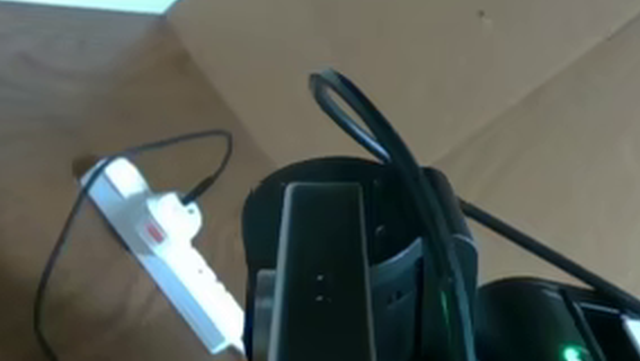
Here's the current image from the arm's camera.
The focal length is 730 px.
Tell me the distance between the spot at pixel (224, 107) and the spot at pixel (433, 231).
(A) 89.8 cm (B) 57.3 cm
A
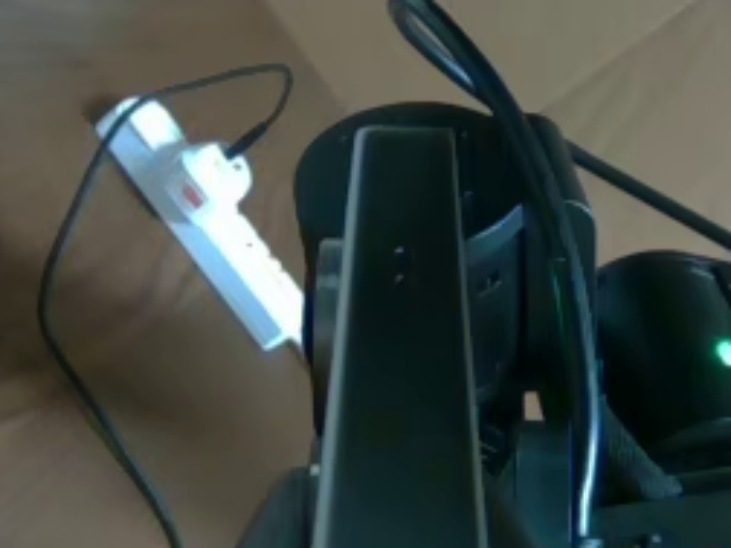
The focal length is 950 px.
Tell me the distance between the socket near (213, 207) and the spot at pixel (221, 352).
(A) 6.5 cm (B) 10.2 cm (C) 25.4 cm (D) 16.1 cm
B
